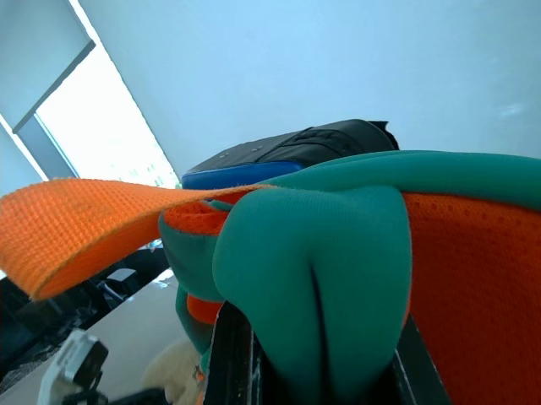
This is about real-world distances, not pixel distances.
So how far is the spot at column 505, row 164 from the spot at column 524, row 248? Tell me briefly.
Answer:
The distance is about 1.9 centimetres.
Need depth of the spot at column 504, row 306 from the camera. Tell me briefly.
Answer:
Roughly 7.9 centimetres from the viewpoint.
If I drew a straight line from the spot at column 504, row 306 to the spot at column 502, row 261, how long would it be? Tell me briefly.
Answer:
Straight line: 1.2 centimetres.
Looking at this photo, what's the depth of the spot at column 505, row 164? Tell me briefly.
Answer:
It's 7.2 centimetres away.
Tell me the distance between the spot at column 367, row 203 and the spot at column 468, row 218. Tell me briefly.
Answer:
Looks like 2.9 centimetres.
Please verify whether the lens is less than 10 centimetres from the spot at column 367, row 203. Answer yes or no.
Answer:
yes
